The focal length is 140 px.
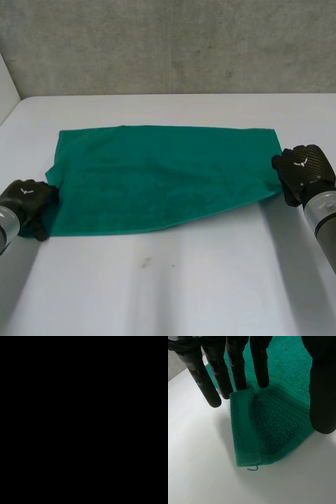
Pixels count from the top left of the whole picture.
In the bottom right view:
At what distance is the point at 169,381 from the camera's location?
57.9 cm

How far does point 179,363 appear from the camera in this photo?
590 millimetres

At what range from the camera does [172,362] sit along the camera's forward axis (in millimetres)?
578

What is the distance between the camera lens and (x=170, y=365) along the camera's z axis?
581 mm

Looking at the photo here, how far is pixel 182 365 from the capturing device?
0.596 metres

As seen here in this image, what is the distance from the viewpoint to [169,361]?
1.883ft

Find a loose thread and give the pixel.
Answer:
(253, 470)
